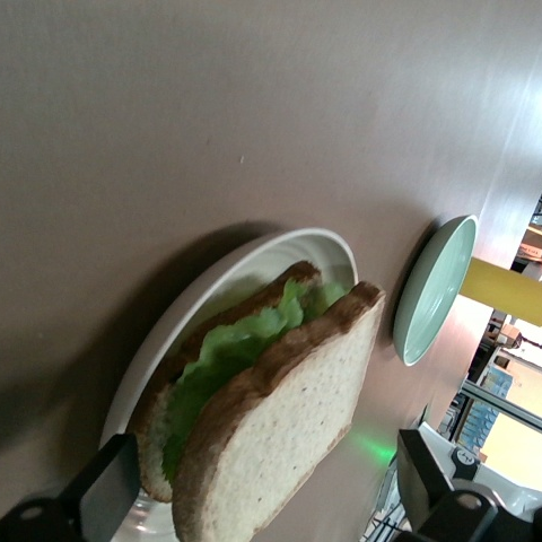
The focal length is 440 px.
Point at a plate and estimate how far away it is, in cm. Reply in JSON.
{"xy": [424, 324], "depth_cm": 60.3}
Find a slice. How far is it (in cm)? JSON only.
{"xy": [265, 429], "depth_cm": 18.5}
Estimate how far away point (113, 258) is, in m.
0.166
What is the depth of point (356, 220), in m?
0.326
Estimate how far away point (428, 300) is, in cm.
59.2
